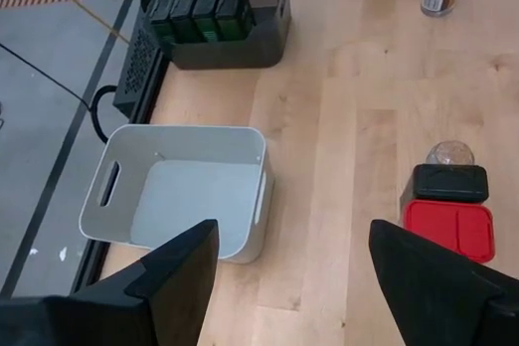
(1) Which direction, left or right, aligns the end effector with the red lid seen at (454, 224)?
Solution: Right for the red lid seen at (454, 224).
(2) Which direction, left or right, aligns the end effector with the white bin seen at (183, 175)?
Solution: Left for the white bin seen at (183, 175).
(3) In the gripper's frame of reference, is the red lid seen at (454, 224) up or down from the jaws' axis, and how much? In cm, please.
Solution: For the arm to point straight at the red lid seen at (454, 224), its up/down shift in gripper coordinates is 6 centimeters down.
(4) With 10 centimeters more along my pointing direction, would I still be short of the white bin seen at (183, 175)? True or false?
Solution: true
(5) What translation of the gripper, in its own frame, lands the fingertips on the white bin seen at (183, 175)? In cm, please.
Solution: Shift 12 centimeters left, 8 centimeters down and 31 centimeters forward.
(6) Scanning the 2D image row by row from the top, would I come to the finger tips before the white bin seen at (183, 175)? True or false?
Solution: False.
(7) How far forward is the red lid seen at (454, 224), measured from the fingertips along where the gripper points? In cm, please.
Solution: Roughly 13 centimeters ahead of the tips.
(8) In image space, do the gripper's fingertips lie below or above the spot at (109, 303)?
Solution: In the shot, the gripper's fingertips are above the spot at (109, 303).
